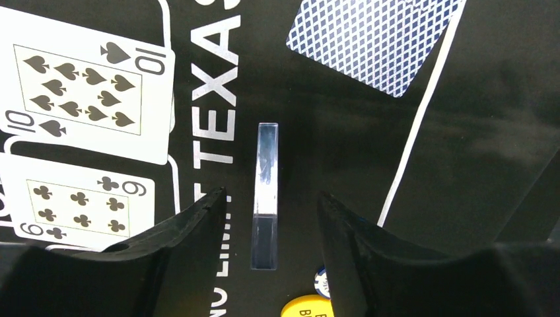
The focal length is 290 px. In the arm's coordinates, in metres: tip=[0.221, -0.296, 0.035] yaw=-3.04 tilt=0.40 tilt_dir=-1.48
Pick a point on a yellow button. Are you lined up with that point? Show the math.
Yellow button: at (310, 305)
Where the gripper would land: (270, 195)
Offset right in the image ≈ 0.028 m
Offset up in the image ≈ -0.105 m
Image right, in the arm's axes = (cos(yaw), sin(yaw)) = (cos(-3.04), sin(-3.04)) = (-0.995, -0.101)
Image up, in the arm's axes = (-sin(yaw), cos(yaw)) = (0.101, -0.995)
Move = offset right * image right + offset up * image up = 0.028 * (-0.995, -0.101) + (-0.105) * (0.101, -0.995) = (-0.038, 0.102) m
Goal = tip + move = (0.221, -0.296) + (-0.038, 0.102) = (0.183, -0.194) m
Distance to move = sqrt((-0.038)^2 + 0.102^2) = 0.109 m
Lined up (within 0.02 m)? 0.109 >= 0.02, so no
